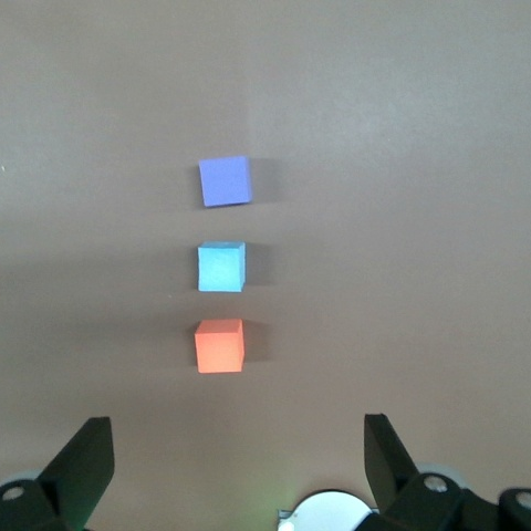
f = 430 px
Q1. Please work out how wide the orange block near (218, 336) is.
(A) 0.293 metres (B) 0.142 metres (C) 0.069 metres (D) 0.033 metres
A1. C

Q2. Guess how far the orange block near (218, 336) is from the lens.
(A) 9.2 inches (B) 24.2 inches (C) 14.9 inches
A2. B

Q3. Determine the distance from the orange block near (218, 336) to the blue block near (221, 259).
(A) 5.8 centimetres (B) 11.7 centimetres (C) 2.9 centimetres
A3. B

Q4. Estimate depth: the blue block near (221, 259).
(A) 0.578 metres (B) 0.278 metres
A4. A

